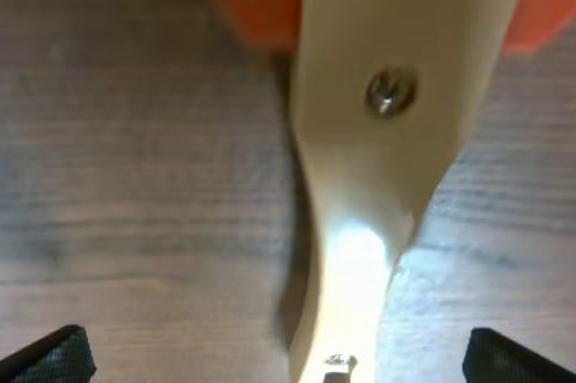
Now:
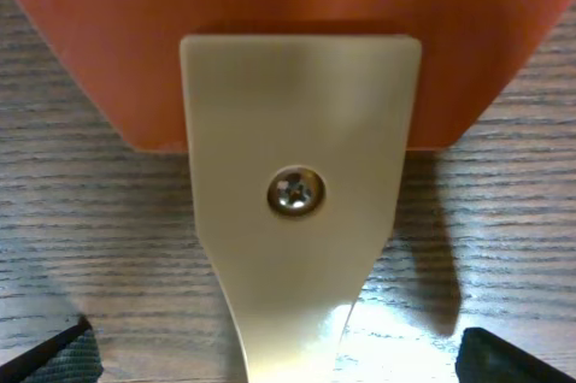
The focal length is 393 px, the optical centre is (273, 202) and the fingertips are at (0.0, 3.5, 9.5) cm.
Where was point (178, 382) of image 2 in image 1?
[240, 288]
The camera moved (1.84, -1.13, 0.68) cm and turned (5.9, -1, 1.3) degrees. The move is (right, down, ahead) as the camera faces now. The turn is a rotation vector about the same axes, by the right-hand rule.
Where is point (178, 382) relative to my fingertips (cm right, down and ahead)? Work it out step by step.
In image 1: (240, 288)
Lens distortion: small
Without the rotation = (240, 288) rotated by (-5.9, 1, -1.3) degrees = (249, 332)
Shift in x = 249 − 178 = 71 px
Pixels from centre = 249 − 273 = -24 px
Depth = (focal length × move right − pixels from centre × move ahead) / shift = (393 × 1.84 − (-24) × 0.68) / 71 = (723.12 − (-16.32)) / 71 = 739.44 / 71 = 10.4 cm
Right of the camera = (x − centre x) × depth / focal length = (178 − 273) × 10.4 / 393 = -2.5 cm
Down from the camera = (y − centre y) × depth / focal length = (382 − 202) × 10.4 / 393 = 4.8 cm
From the fingertips = (right, down, depth) − fingertips = (-2.5, 4.8, 10.4) − (0.0, 3.5, 9.5) = (-2.5, 1.3, 0.9) cm
Would the fingertips close on that exact spot? maybe
